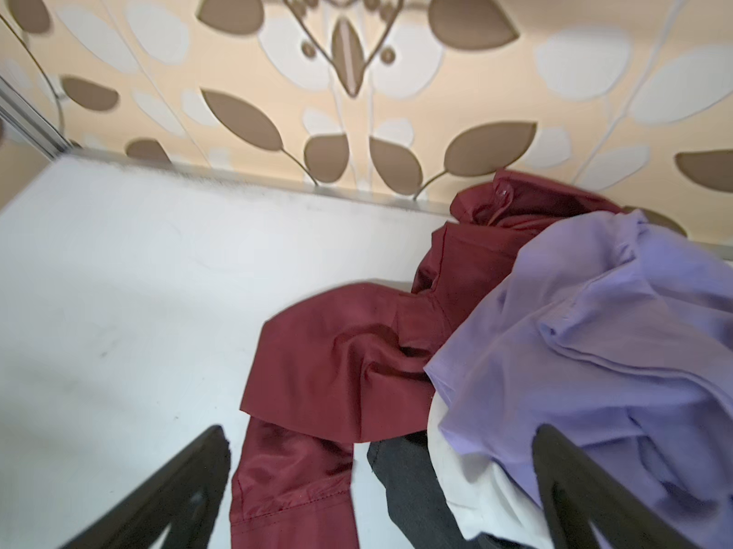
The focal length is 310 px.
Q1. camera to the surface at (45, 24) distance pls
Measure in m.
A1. 0.401m

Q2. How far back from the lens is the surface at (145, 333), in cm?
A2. 37.6cm

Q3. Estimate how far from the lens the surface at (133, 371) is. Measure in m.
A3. 0.356m

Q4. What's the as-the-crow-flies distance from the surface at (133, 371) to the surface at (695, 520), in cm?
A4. 46.6cm

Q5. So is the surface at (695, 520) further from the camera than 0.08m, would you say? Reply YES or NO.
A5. YES

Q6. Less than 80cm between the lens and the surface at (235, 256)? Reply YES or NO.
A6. YES

